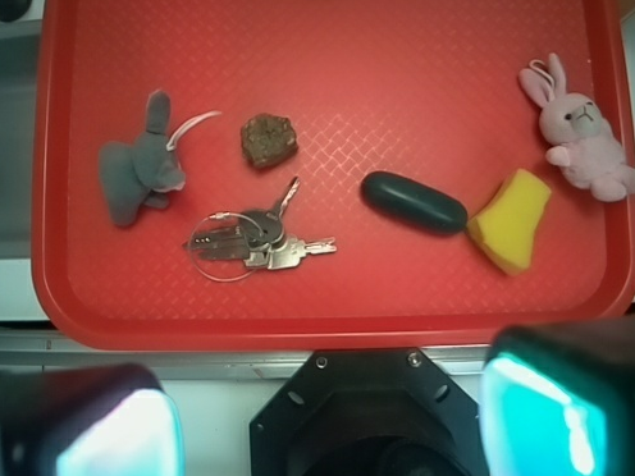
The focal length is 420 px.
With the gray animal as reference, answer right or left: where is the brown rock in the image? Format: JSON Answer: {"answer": "right"}
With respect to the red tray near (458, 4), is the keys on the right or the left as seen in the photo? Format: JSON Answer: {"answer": "left"}
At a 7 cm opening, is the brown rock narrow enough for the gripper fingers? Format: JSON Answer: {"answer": true}
